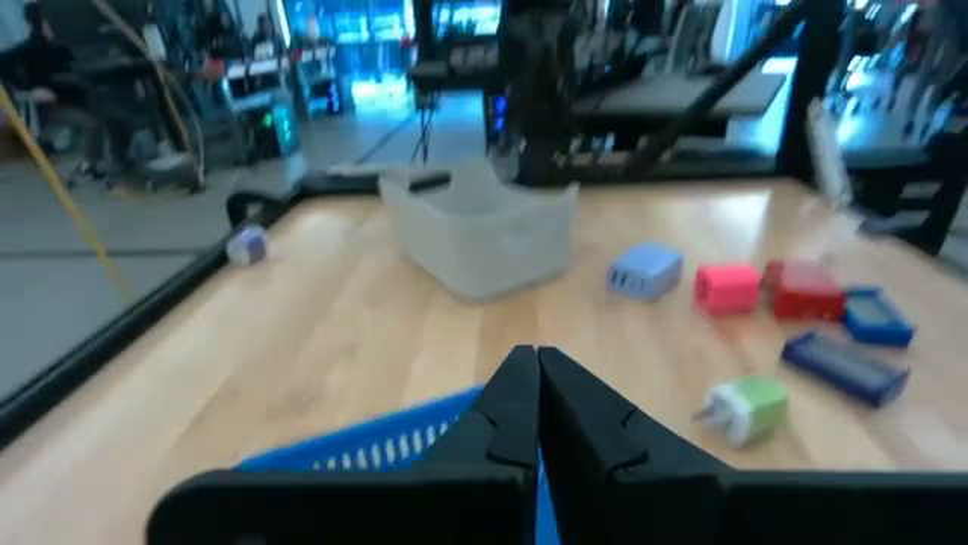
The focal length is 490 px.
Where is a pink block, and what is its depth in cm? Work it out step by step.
Position in the image: (728, 282)
Edge pixels: (726, 266), (728, 313)
Apparent size = √((728 − 726)² + (313 − 266)²) = 47 px
Physical size ≈ 3.8 cm
Distance = focal length × physical size ÷ apparent size = 490 × 3.8 ÷ 47 = 39.6 cm
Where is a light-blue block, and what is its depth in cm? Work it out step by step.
Position in the image: (646, 270)
Edge pixels: (612, 265), (679, 276)
Apparent size = √((679 − 612)² + (276 − 265)²) = 68 px
Physical size ≈ 6.3 cm
Distance = focal length × physical size ÷ apparent size = 490 × 6.3 ÷ 68 = 45.4 cm
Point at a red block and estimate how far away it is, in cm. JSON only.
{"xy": [805, 294], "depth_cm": 37.8}
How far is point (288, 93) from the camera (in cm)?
433.1
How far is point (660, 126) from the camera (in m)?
0.913
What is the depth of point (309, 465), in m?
0.231
